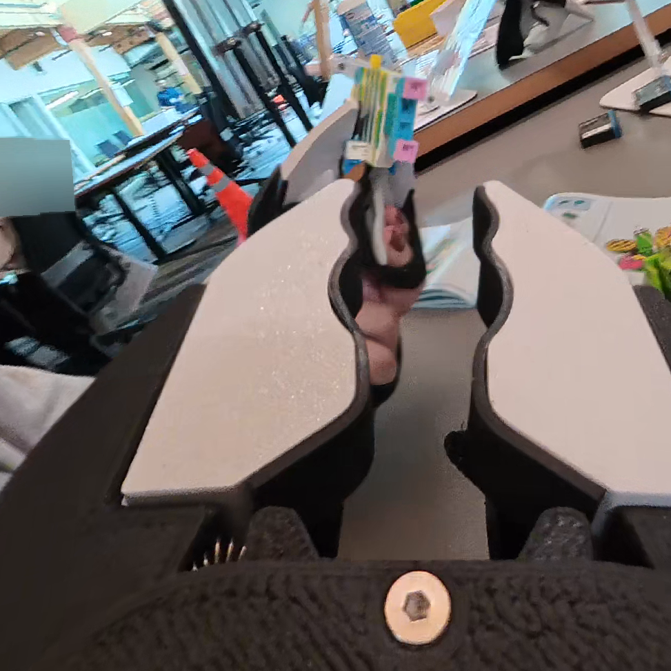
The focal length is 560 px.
Operator: Which is farther from the spot the photo was taken from, point (200, 568) or point (485, 141)?
Robot: point (485, 141)
Operator: Is point (340, 167) at a shallower depth than point (167, 496)?
Robot: no
Operator: How far off is point (438, 170) from whoever took this picture? In centimetres, please.
Robot: approximately 69.4 cm
